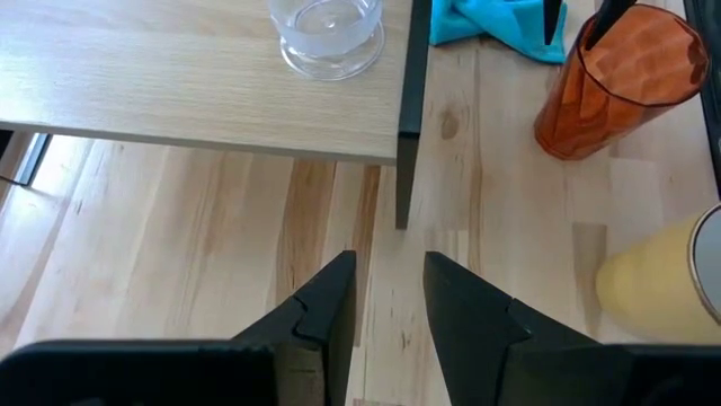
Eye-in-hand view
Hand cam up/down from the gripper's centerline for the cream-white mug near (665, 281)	Down
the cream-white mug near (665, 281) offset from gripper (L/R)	Right: 186mm
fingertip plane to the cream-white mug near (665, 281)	108mm
